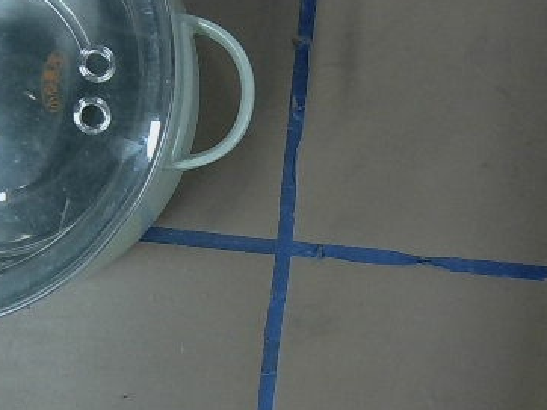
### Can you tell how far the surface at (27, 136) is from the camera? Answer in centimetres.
36.4

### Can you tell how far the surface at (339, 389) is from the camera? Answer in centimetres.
46.1

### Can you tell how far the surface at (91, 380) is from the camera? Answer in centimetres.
45.3

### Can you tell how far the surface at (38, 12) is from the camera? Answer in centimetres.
36.5

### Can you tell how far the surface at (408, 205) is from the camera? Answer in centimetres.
45.7

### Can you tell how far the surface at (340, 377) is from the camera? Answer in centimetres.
46.1

